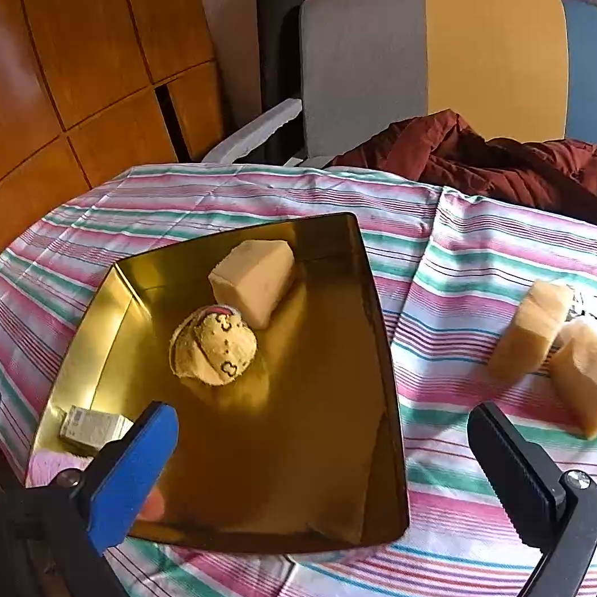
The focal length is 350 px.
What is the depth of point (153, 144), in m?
1.02
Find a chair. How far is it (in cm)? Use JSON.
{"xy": [494, 64], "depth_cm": 65.1}
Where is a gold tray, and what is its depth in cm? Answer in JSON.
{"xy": [313, 472], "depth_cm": 21.7}
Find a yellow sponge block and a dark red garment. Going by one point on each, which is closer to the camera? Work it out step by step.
Yellow sponge block: at (256, 279), depth ~ 29.1 cm
Dark red garment: at (523, 166), depth ~ 46.2 cm
Compare the depths: 29.1 < 46.2
Closer: yellow sponge block
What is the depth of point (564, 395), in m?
0.21
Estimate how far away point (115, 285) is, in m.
0.34
